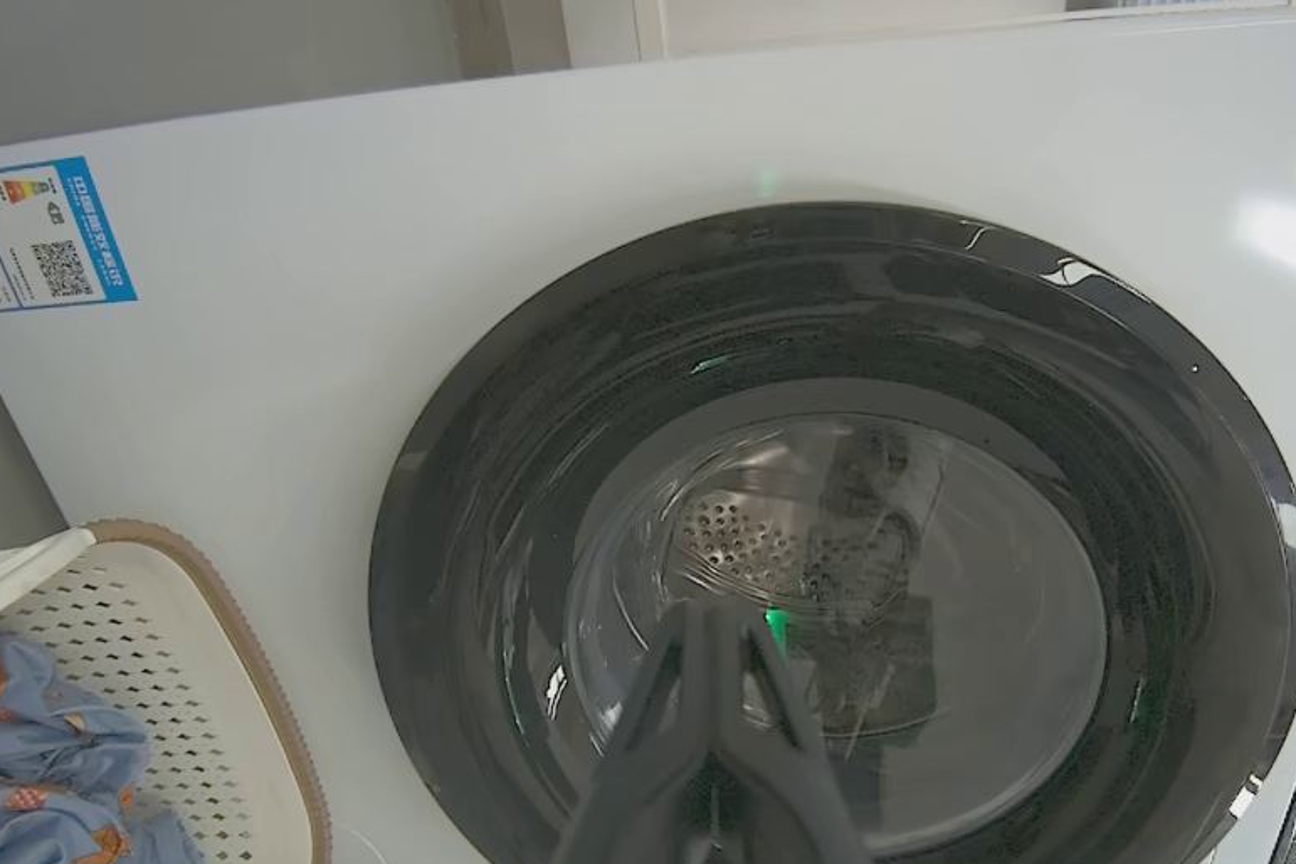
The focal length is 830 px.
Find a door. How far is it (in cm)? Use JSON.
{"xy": [503, 563], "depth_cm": 39.4}
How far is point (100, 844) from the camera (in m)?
0.39
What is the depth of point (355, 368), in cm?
37.6
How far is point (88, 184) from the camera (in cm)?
34.8
